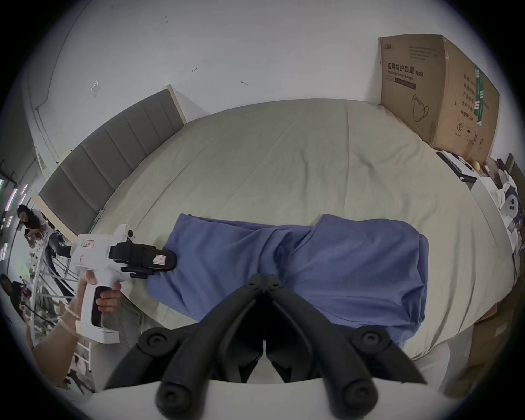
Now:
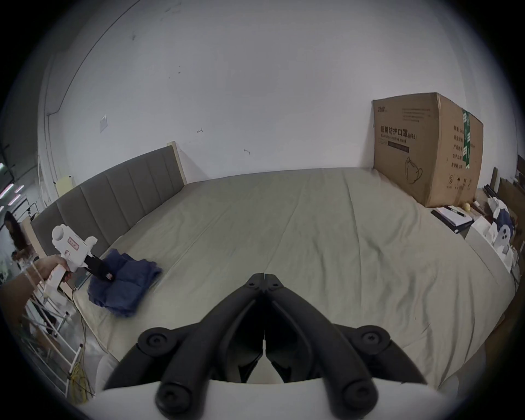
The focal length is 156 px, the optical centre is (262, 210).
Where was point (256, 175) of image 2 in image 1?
[254, 105]
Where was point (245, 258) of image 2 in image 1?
[232, 168]
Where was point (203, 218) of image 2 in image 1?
[198, 145]
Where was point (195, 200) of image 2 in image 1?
[192, 133]
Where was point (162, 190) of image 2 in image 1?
[162, 131]
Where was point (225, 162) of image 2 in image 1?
[223, 96]
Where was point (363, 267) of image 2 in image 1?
[351, 176]
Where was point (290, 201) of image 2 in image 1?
[284, 122]
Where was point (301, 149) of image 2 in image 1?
[301, 79]
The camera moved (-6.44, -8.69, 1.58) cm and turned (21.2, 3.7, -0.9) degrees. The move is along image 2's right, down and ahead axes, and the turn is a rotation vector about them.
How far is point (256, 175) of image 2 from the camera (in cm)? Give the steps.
Match in image 1: (254, 105)
Lens distortion: too large to triangulate
Estimated depth ≈ 105.1 cm
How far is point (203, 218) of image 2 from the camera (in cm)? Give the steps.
Match in image 1: (198, 145)
Lens distortion: too large to triangulate
Estimated depth ≈ 62.3 cm
